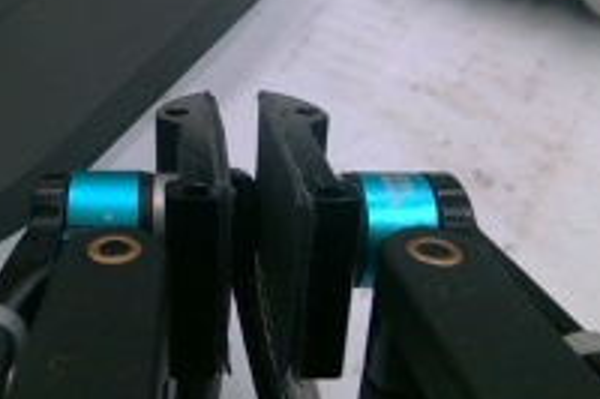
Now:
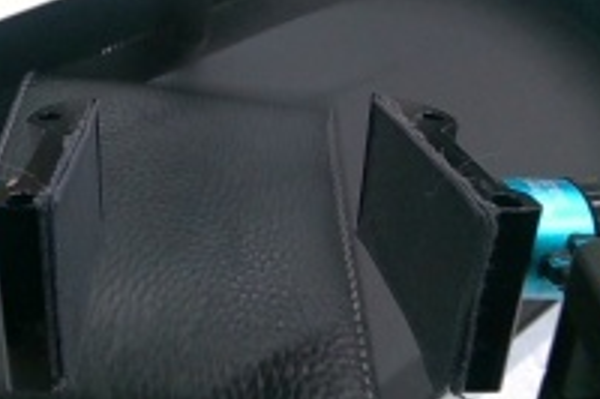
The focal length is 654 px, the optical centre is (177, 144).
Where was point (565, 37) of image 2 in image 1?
out of view
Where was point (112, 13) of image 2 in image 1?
out of view
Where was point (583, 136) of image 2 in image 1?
out of view
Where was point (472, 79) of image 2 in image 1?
out of view
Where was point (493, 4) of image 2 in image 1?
out of view
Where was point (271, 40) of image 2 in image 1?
out of view
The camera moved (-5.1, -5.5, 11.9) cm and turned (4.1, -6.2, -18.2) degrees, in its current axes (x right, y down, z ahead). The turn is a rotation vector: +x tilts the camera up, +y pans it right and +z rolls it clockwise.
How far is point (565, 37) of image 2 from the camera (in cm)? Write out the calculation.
In image 1: out of view, so can't triangulate
Estimated depth ≈ 25.7 cm
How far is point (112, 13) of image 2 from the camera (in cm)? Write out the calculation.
In image 1: out of view, so can't triangulate
Estimated depth ≈ 22.1 cm
